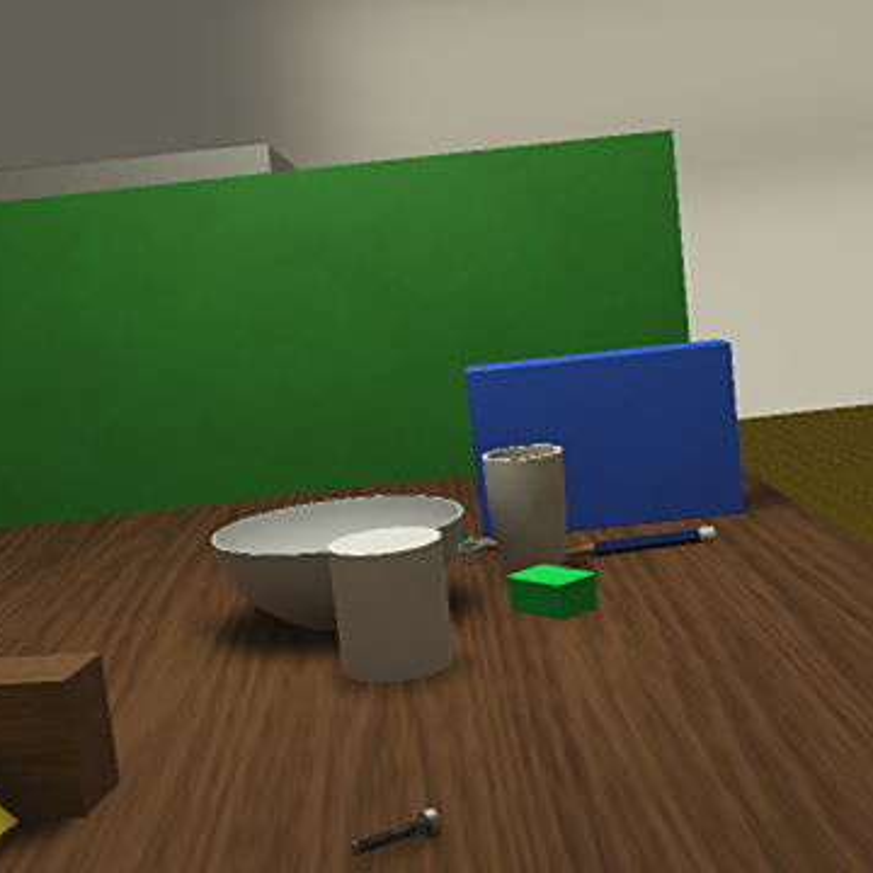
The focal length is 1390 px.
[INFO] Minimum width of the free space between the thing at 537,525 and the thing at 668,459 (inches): 3.0
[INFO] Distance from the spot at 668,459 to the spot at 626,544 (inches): 3.7
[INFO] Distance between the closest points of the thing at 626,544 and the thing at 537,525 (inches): 0.5
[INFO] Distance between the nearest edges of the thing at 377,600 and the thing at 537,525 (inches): 4.6
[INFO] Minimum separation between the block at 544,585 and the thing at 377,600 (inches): 2.6
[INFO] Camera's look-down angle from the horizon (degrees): 8
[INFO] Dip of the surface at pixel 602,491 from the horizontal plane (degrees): 90
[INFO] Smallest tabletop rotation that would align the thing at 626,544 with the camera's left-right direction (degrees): 5
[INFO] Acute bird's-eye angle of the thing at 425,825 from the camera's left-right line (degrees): 29
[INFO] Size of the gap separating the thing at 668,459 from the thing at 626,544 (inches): 2.5
